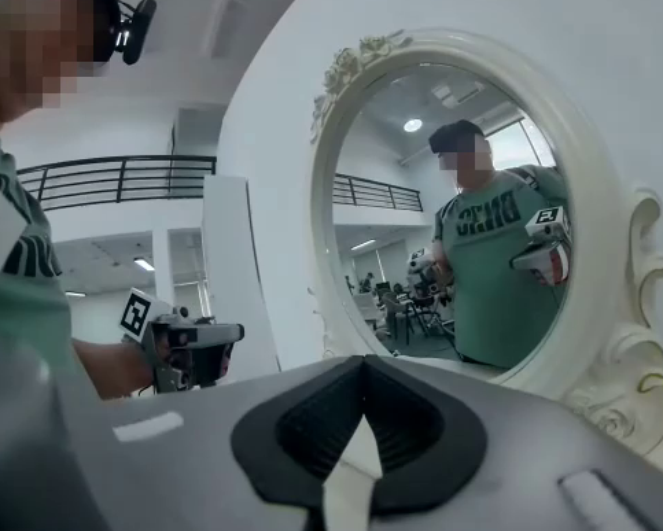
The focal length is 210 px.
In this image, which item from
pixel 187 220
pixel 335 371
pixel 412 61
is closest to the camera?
pixel 335 371

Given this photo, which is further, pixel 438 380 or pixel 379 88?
pixel 379 88

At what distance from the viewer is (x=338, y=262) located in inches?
19.56

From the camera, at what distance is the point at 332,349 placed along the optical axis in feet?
1.654

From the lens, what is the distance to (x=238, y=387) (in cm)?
7.7

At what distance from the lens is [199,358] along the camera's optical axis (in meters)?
0.274

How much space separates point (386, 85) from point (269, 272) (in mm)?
848

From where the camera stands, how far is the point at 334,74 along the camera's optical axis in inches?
12.51

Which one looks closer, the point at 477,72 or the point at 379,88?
the point at 477,72

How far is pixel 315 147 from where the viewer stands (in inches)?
17.01

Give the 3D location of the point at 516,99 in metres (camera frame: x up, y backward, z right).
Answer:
(0.175, -0.125, 0.187)

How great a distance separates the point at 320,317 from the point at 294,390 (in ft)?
1.616

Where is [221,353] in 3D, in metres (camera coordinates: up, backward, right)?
(-0.133, -0.296, -0.169)

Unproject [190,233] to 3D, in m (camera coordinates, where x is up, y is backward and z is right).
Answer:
(0.496, -3.228, -2.392)

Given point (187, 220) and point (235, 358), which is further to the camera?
point (187, 220)

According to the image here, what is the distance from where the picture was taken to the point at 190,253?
144.81 inches

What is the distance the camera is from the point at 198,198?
2982 millimetres

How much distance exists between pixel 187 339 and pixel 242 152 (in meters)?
1.413

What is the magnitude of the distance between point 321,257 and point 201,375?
334 millimetres

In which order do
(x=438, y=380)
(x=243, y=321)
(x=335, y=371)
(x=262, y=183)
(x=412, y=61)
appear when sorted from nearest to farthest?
(x=438, y=380)
(x=335, y=371)
(x=412, y=61)
(x=262, y=183)
(x=243, y=321)

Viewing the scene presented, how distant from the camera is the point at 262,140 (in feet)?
2.852

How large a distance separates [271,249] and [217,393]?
2.822 ft

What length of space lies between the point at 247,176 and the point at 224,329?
1.163 m
